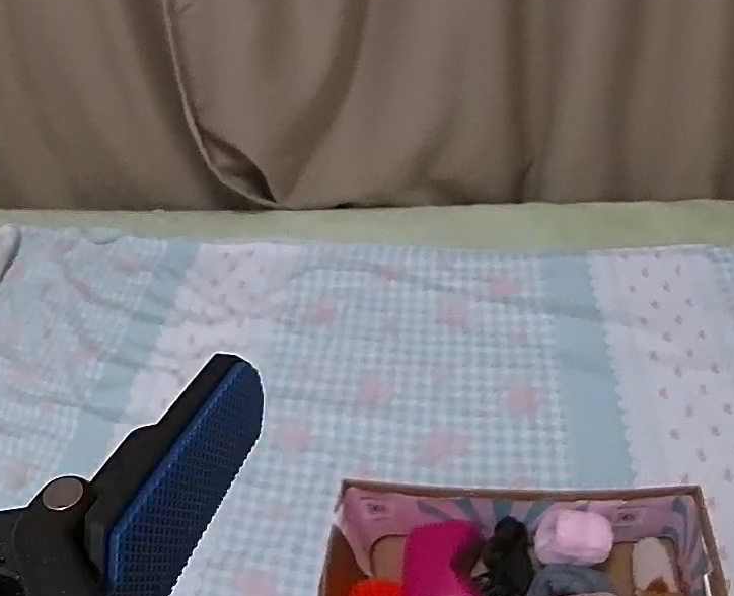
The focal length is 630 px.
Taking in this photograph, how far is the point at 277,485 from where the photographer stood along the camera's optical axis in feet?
2.211

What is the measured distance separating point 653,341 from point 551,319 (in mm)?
139

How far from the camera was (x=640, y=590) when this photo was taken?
48.7 cm

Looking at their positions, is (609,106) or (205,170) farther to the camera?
(205,170)

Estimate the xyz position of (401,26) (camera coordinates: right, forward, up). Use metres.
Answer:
(0.039, 0.839, 0.387)

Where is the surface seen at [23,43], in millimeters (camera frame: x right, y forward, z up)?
(-669, 965, 420)

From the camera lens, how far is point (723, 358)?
69.0 centimetres

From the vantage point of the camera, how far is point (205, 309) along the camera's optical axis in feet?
2.977

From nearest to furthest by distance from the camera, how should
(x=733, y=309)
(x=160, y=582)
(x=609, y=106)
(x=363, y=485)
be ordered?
(x=160, y=582) < (x=363, y=485) < (x=733, y=309) < (x=609, y=106)

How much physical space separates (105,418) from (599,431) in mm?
612

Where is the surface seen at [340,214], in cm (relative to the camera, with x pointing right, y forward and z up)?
(-4.6, 104.1, 13.8)

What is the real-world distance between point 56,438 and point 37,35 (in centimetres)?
68.6

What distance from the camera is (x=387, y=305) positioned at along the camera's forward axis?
87.0 cm

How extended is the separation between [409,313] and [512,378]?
17.8 cm

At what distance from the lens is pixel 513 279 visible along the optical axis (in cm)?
87.3

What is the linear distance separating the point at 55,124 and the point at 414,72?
2.296 feet

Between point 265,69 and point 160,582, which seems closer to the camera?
point 160,582

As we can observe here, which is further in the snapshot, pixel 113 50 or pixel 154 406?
pixel 113 50

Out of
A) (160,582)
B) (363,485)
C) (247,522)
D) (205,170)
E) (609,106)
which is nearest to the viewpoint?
(160,582)

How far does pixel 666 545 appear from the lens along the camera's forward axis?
1.687ft

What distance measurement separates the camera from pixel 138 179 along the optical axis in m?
1.084

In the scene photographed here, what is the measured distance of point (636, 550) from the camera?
20.25 inches

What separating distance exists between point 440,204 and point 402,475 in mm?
490
